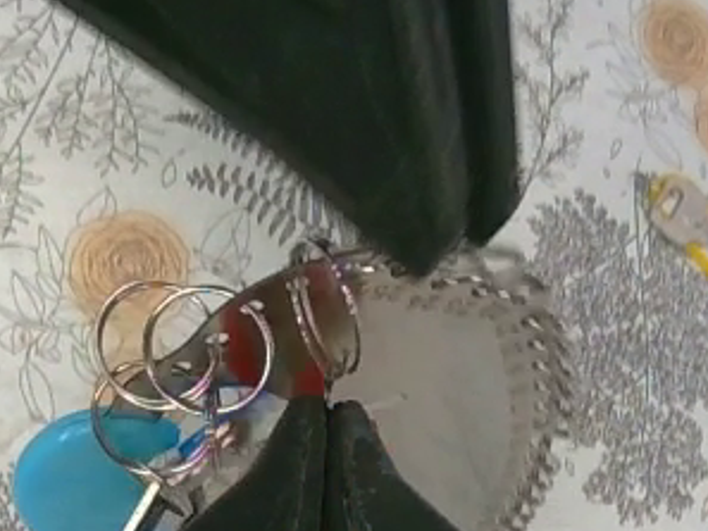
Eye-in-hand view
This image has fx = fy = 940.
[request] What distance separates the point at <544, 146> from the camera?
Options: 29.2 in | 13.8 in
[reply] 13.8 in
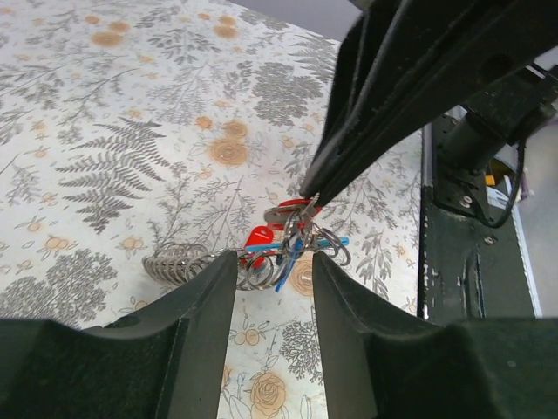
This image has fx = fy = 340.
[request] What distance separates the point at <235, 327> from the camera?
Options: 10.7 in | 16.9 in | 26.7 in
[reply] 10.7 in
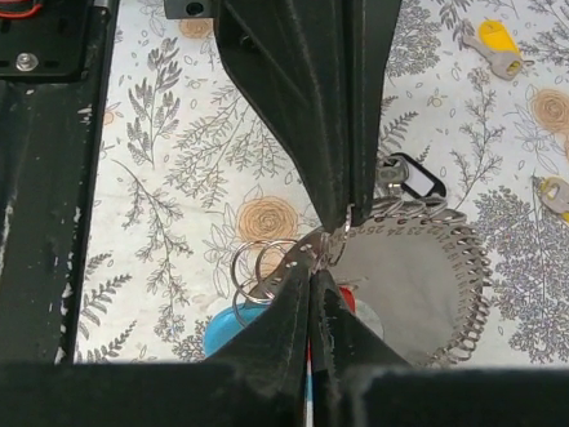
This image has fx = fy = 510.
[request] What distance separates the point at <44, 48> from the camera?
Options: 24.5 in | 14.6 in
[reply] 14.6 in
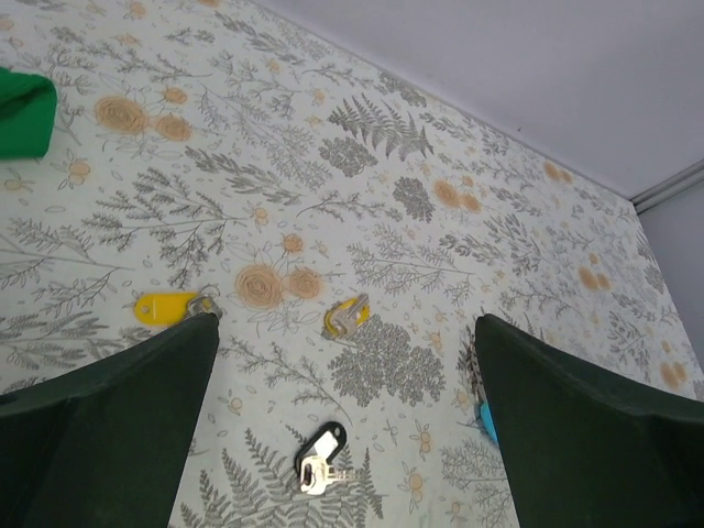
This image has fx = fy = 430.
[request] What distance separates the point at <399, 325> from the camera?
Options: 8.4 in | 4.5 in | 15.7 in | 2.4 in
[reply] 15.7 in
